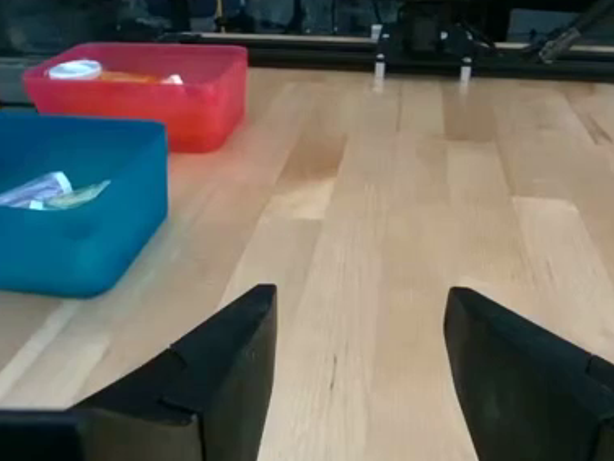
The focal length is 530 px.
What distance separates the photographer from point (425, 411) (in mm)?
247

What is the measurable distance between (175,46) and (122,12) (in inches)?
112.39

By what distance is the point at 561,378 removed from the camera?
6.7 cm

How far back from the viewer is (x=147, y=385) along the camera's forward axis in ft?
0.213

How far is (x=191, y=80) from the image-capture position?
0.548 m

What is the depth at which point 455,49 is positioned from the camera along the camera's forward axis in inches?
25.94

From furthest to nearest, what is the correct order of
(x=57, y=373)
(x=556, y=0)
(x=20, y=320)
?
(x=556, y=0)
(x=20, y=320)
(x=57, y=373)

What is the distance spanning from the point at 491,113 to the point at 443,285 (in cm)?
31.6

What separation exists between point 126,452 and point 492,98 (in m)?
0.632

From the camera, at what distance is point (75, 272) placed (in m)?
0.306

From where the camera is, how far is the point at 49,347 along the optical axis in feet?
0.939

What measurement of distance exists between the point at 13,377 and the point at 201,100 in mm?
274

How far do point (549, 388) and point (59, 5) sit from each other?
12.572 ft

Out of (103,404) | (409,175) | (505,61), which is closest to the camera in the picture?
(103,404)

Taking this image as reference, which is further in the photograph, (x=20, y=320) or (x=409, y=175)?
(x=409, y=175)

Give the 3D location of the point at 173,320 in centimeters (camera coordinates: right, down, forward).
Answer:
(-7.6, 5.1, 30.3)

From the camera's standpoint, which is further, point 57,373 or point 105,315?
point 105,315

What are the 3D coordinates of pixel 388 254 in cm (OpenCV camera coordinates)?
(5.5, 1.6, 35.3)

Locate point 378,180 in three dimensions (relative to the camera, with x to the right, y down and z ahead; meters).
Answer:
(0.060, -0.042, 0.441)

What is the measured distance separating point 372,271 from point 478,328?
250mm

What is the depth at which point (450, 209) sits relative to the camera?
401 millimetres

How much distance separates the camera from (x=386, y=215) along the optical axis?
1.291 feet

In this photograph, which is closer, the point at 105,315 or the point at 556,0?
the point at 105,315
